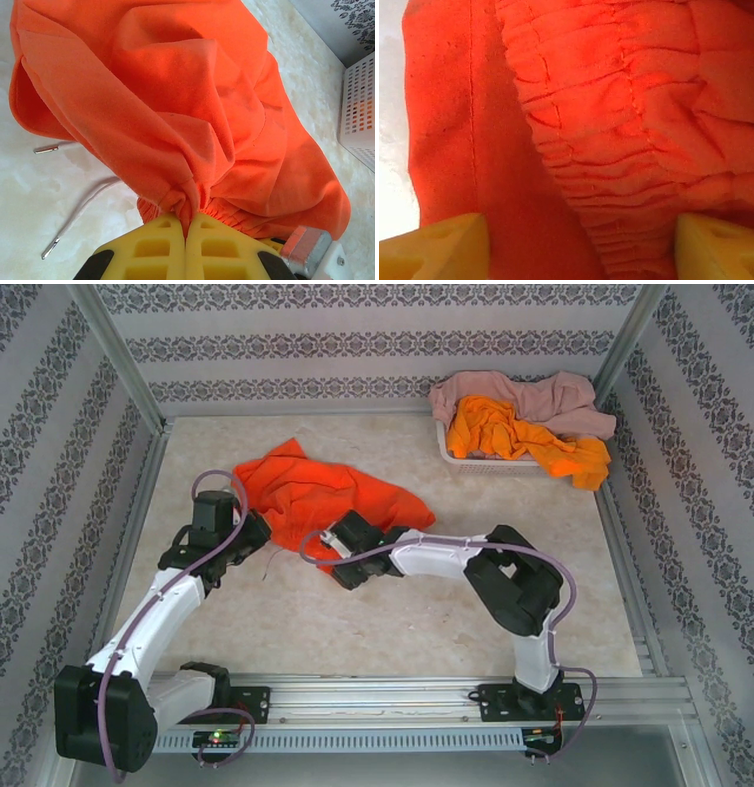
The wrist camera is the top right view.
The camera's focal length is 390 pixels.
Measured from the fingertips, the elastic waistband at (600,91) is 0.04 m away.
